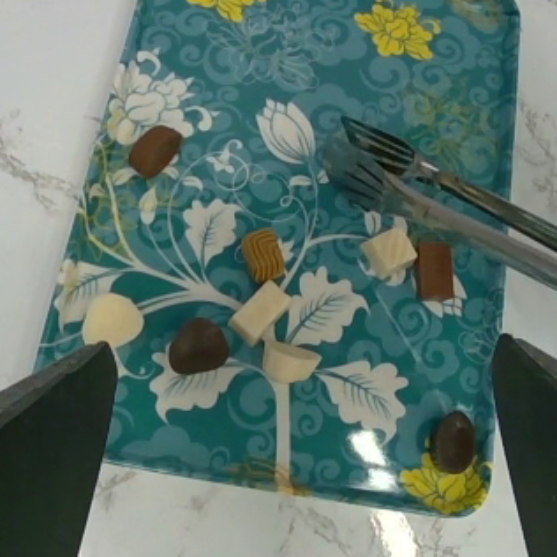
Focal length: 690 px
Operator: Compute the norm of the vector from the tray @ (268, 32) to the dark chocolate @ (198, 349).
Robot: 23.0 cm
Operator: how wide would u say the dark chocolate @ (198, 349) is
Robot: 3.1 cm
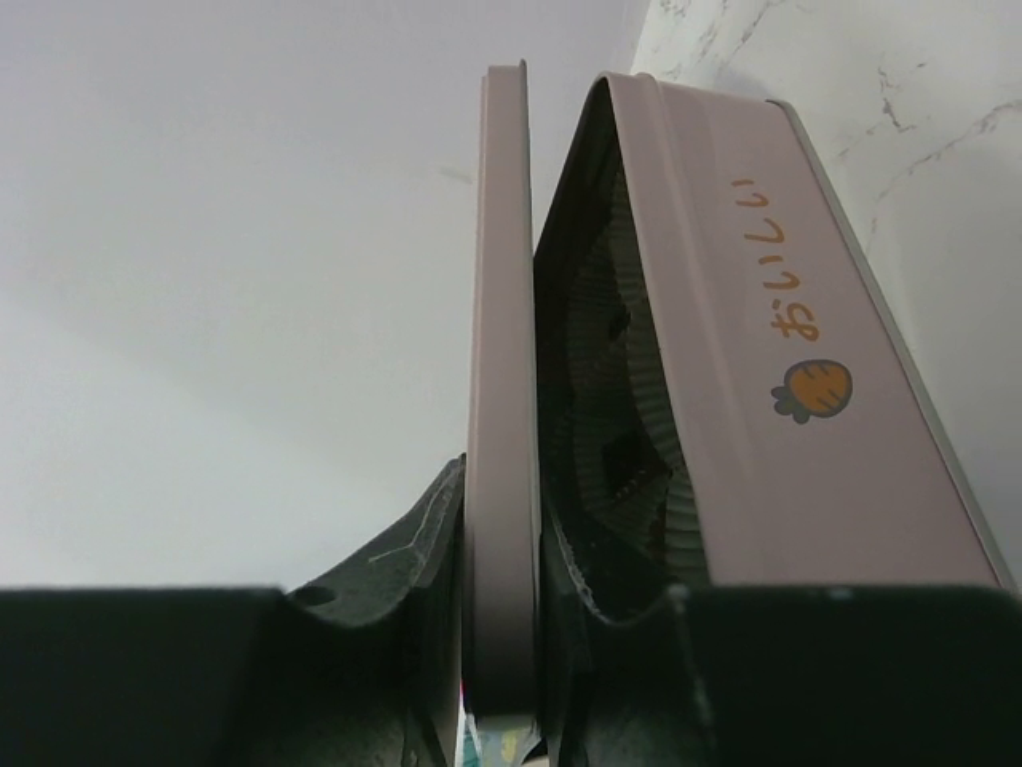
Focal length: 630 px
Operator: how wide would u say the lid @ (502, 470) is
Robot: 1.2 cm
